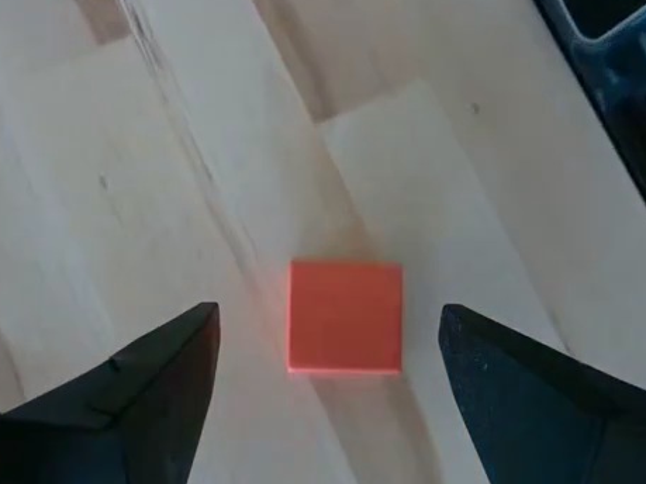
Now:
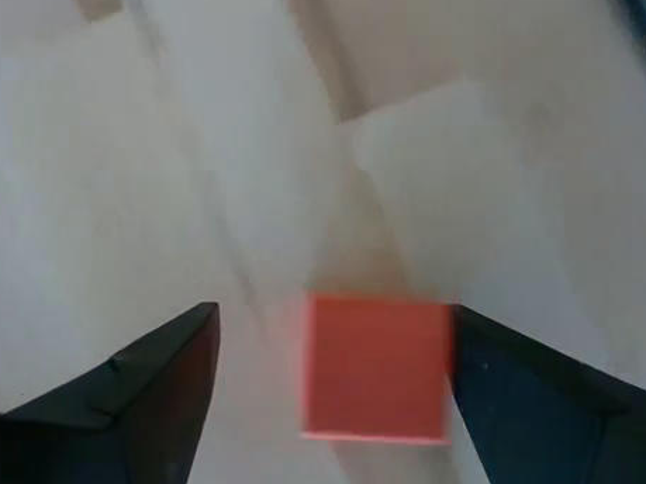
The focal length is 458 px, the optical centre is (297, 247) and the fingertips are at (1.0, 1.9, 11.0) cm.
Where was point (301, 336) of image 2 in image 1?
[285, 298]
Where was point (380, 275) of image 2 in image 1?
[347, 241]
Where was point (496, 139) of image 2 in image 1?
[442, 132]
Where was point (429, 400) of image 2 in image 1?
[391, 340]
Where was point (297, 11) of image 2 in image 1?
[274, 32]
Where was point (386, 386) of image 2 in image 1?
[352, 328]
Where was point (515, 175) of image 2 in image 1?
[459, 161]
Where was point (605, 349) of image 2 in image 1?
[540, 306]
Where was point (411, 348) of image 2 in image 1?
[371, 297]
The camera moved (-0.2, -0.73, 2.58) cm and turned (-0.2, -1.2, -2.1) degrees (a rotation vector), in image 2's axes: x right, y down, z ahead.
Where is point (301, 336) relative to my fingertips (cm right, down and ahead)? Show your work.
Match in image 1: (285, 298)
Lens distortion: small
Without the rotation = (285, 298) rotated by (0.2, 1.2, 2.1) degrees = (293, 296)
Parallax in y = 296 - 336 = -40 px
Pixels from centre = 296 - 247 = 49 px
Depth = (focal length * move down - pixels from centre * move ahead) / parallax = (458 * (-0.73) - 49 * 2.58) / (-40) = (-334.34 - 126.42) / (-40) = -460.76 / (-40) = 11.5 cm
Right of the camera = (x - centre x) * depth / focal length = (301 - 297) * 11.5 / 458 = 0.1 cm
Down from the camera = (y - centre y) * depth / focal length = (336 - 247) * 11.5 / 458 = 2.2 cm
From the fingertips = (right, down, depth) - fingertips = (0.1, 2.2, 11.5) - (1.0, 1.9, 11.0) = (-0.9, 0.3, 0.5) cm
Would closing now pinch that exact spot? yes
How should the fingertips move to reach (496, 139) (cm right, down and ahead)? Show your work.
Match in image 1: (442, 132)
Lens distortion: small
Without the rotation = (442, 132) rotated by (0.2, 1.2, 2.1) degrees = (457, 135)
Parallax in x = 457 - 496 = -39 px
Pixels from centre = 457 - 297 = 160 px
Depth = (focal length * move right - pixels from centre * move ahead) / parallax = (458 * (-0.2) - 160 * 2.58) / (-39) = (-91.6 - 412.8) / (-39) = -504.4 / (-39) = 12.9 cm
Right of the camera = (x - centre x) * depth / focal length = (496 - 297) * 12.9 / 458 = 5.6 cm
Down from the camera = (y - centre y) * depth / focal length = (139 - 247) * 12.9 / 458 = -3.0 cm
From the fingertips = (right, down, depth) - fingertips = (5.6, -3.0, 12.9) - (1.0, 1.9, 11.0) = (4.6, -4.9, 1.9) cm
Would closing now pinch that exact spot? no
